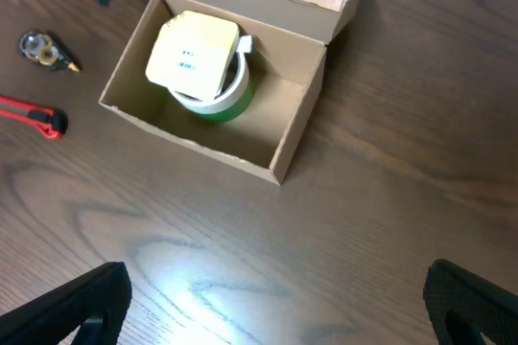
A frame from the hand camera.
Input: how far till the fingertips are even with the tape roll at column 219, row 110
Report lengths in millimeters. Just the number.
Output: 264
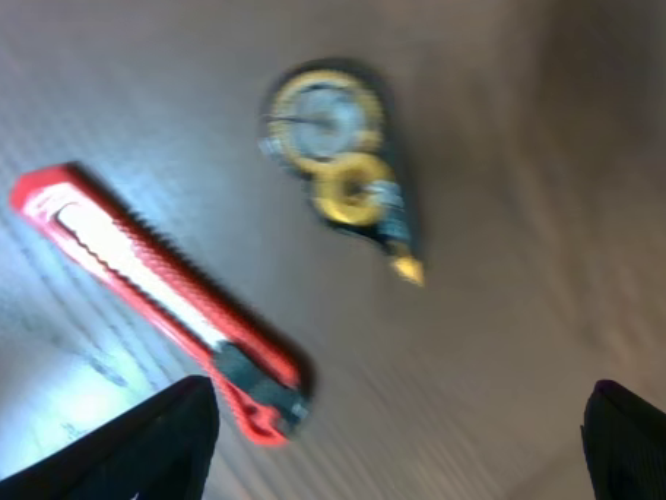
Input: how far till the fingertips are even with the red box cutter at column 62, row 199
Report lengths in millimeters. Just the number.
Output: 96
